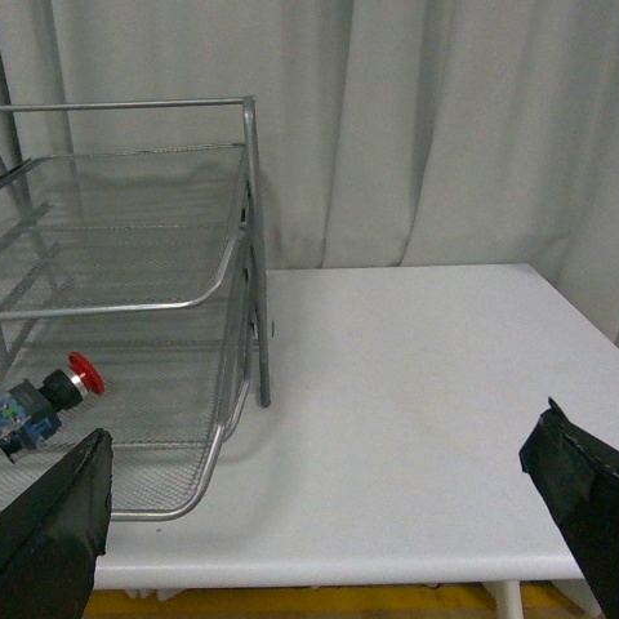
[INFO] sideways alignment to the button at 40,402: left: 6.1 inches
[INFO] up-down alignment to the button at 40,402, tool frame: down: 6.0 inches
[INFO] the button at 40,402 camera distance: 13.5 inches
